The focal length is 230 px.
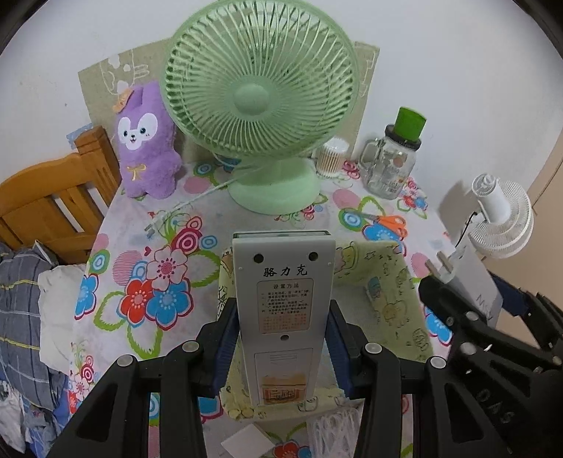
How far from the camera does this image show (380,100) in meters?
0.414

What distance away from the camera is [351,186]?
0.456 metres

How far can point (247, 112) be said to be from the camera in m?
0.207

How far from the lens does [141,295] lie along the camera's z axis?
0.276 metres

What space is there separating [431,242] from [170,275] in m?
0.470

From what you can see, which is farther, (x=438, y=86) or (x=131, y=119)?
(x=438, y=86)

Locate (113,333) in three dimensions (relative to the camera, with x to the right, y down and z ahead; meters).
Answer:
(-0.242, 0.145, 0.233)

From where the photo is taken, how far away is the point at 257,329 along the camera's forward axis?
3.98 inches

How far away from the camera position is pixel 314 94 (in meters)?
0.194

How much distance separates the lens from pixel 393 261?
24.0cm

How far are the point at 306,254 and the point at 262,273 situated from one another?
0.020 metres

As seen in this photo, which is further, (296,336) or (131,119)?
(131,119)

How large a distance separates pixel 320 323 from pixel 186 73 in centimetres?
24.4

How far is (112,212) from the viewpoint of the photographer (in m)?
0.374

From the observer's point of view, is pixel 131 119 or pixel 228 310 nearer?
pixel 228 310

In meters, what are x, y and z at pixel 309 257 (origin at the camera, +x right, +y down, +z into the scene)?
(0.012, 0.012, 0.096)

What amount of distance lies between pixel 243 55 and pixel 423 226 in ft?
1.427
